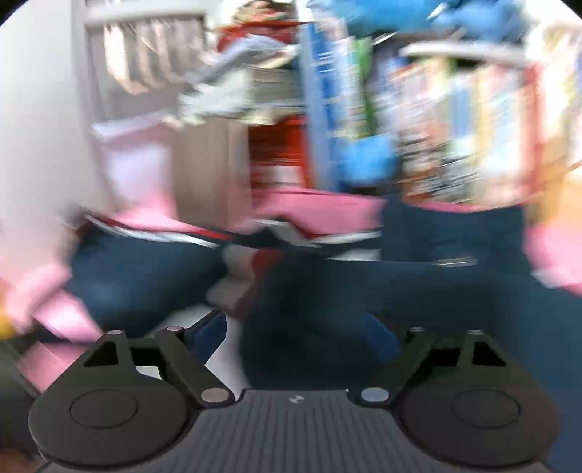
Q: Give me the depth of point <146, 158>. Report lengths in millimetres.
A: 531 millimeters.
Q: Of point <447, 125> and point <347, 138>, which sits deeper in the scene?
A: Point <347, 138>.
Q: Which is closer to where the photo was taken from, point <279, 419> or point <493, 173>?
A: Point <279, 419>.
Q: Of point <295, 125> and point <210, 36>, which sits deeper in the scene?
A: Point <210, 36>.
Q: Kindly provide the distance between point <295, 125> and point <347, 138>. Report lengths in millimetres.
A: 82 millimeters.
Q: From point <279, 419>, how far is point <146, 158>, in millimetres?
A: 640 millimeters.
